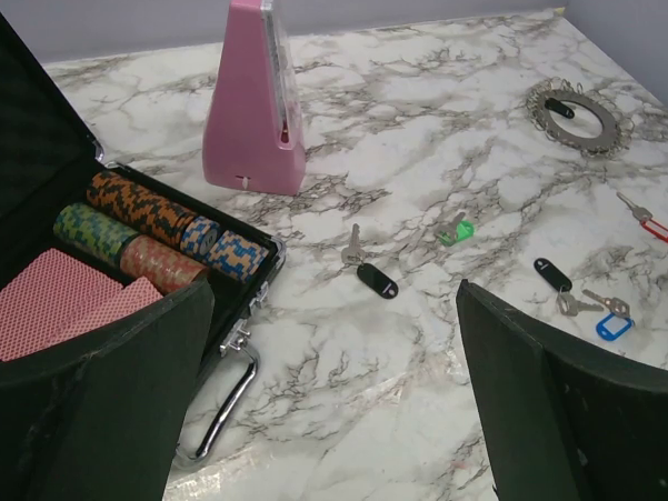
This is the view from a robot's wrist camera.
Operator: What distance along the pointing axis separates the jaws from the black tag seen at (369, 276) in cm?
Robot: 17.7 cm.
Operator: gripper has to go left to reach the black tag seen at (369, 276)? (yes/no)
Robot: No.
